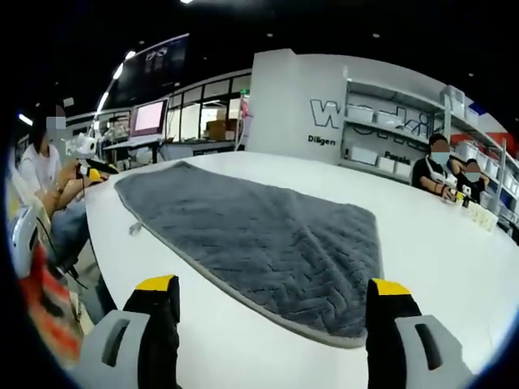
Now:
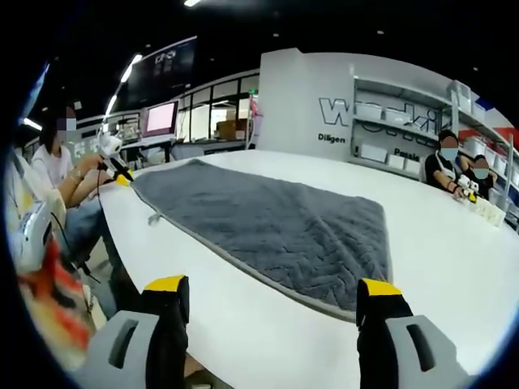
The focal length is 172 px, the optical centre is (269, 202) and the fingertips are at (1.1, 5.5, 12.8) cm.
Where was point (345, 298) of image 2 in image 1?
[335, 323]
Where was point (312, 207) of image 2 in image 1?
[300, 216]
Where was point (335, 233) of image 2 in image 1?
[324, 248]
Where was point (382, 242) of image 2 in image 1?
[374, 257]
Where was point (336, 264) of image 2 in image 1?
[326, 285]
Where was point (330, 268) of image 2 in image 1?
[319, 290]
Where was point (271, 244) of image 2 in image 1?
[255, 261]
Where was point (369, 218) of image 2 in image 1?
[360, 228]
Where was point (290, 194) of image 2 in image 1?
[278, 202]
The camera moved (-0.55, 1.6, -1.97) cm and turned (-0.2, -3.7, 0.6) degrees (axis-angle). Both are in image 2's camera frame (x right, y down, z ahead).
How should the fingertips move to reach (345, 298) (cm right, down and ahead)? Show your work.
In image 1: (335, 323)
Lens distortion: too large to triangulate
Depth by eye ≈ 13.6 cm
Right of the camera ≈ 7.4 cm
Down from the camera ≈ 9.3 cm
Offset = (right, down, depth) − fingertips = (7.4, 9.3, 13.6) − (1.1, 5.5, 12.8) = (6.3, 3.8, 0.8) cm
Between the fingers? no
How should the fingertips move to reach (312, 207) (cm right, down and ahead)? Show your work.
In image 1: (300, 216)
Lens distortion: small
Without the rotation = (300, 216) rotated by (0.2, 3.7, -0.6) degrees = (312, 215)
Parallax in y = 215 − 207 = 8 px, too small to triangulate
Depth by eye ≈ 31.3 cm
Right of the camera ≈ 8.0 cm
Down from the camera ≈ 0.8 cm
Offset = (right, down, depth) − fingertips = (8.0, 0.8, 31.3) − (1.1, 5.5, 12.8) = (6.9, -4.7, 18.5) cm
Between the fingers? no
